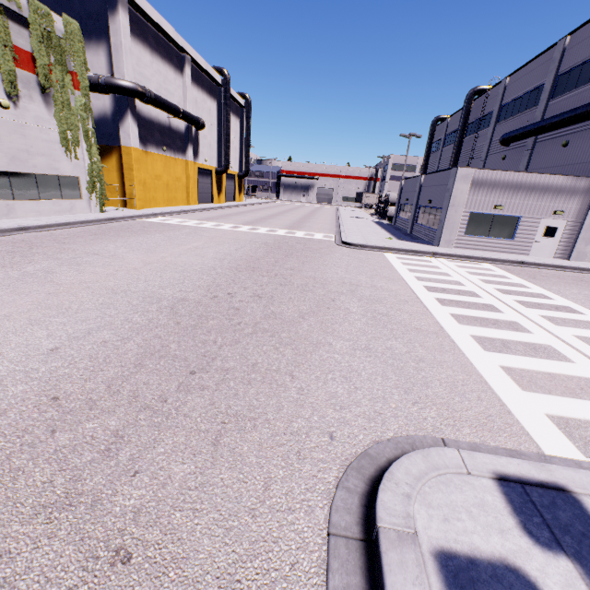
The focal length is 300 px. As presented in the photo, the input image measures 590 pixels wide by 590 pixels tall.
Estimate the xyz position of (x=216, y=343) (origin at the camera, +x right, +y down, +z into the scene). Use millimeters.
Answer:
(-1557, 956, 5828)

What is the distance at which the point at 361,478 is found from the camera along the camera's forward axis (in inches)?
127

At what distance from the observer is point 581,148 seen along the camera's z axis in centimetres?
1908

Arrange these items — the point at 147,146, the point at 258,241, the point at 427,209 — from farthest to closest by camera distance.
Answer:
the point at 147,146
the point at 427,209
the point at 258,241

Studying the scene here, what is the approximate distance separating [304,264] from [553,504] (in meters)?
10.7

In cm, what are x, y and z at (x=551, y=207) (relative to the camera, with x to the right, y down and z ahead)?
(1576, -535, 1811)

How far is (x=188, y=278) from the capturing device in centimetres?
955

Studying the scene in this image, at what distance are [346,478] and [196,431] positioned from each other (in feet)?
6.19

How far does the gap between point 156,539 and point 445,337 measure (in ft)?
21.6

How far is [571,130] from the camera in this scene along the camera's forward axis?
20125 mm

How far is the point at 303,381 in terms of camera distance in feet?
16.1

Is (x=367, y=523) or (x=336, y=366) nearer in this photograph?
(x=367, y=523)

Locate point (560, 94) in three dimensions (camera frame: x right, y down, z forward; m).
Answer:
(19.54, -14.73, 21.67)

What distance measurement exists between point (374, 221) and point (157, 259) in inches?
1171

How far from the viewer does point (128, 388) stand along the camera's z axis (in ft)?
14.4

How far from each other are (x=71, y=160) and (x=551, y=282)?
27.8 metres

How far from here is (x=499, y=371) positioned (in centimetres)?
571

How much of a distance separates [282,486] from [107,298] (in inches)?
262

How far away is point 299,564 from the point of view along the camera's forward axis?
249 cm

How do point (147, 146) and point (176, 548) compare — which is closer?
point (176, 548)

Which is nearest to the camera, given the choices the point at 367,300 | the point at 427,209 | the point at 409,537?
the point at 409,537

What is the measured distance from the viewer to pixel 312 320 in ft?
23.9
